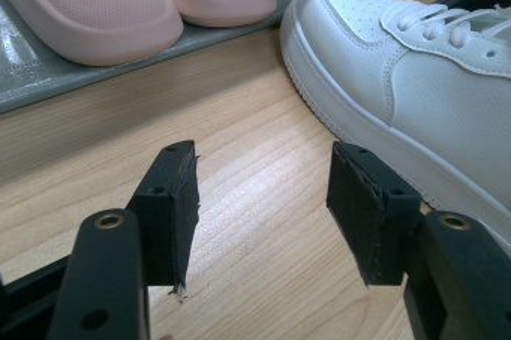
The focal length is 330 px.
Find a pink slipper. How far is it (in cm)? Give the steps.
Location: (104, 29)
Edges: (32, 29), (182, 29)
Span in pixels = 182 - 32 = 150 px
Actual span ~ 8.9 cm
Depth = focal length * actual span / span in pixels = 330 * 8.9 / 150 = 19.6 cm
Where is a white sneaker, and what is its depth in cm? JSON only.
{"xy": [426, 80], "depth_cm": 19.0}
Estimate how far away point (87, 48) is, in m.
0.182
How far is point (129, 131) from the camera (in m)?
0.193
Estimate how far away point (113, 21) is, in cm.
18.6
